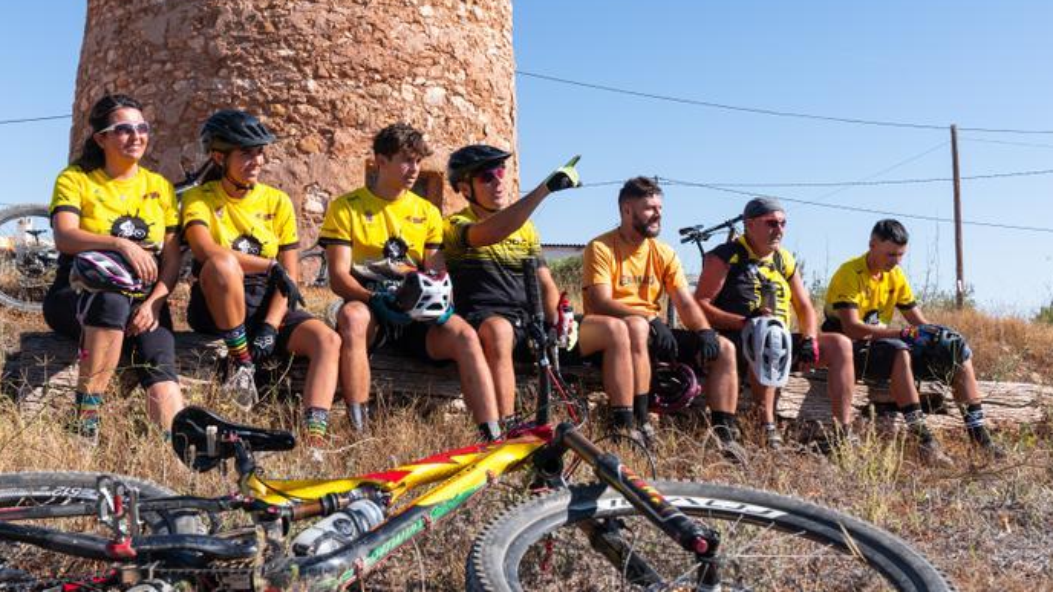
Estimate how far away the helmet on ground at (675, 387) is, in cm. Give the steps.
Edge pixels: (651, 388), (701, 388)
Real size ≈ 25.3 cm
Apparent size = 701 − 651 = 50 px
Focal length ≈ 1070 px
Distance from the camera = focal length × real size ÷ apparent size = 1070 × 25.3 ÷ 50 = 541.4 cm
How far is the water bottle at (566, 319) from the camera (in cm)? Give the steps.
Edge pixels: (566, 293), (566, 351)
Real size ≈ 21.1 cm
Apparent size = 351 − 293 = 58 px
Distance from the camera = focal length × real size ÷ apparent size = 1070 × 21.1 ÷ 58 = 389.3 cm
